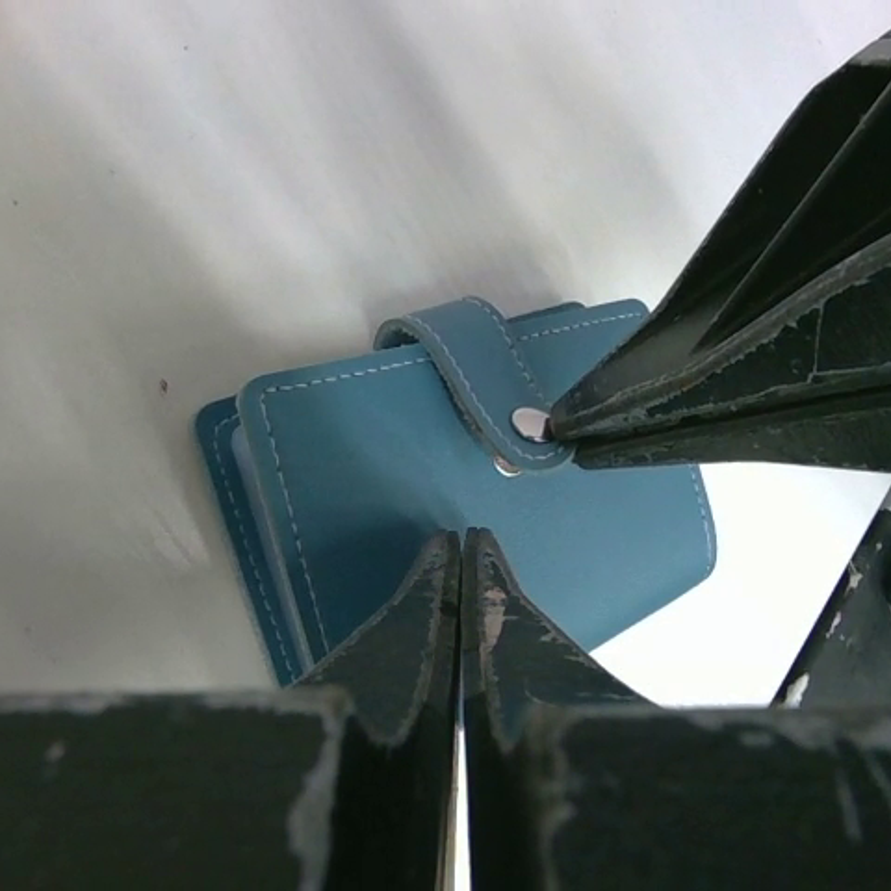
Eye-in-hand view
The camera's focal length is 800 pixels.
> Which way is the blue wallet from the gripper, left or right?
left
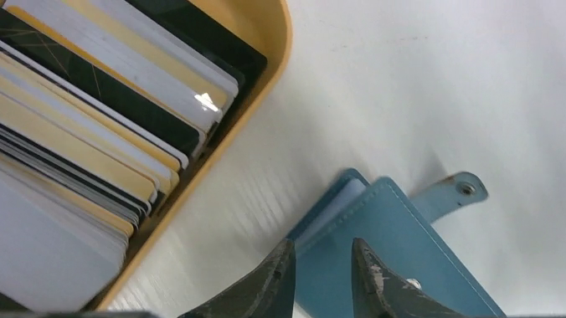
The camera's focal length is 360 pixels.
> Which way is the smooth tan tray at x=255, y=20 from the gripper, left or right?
left
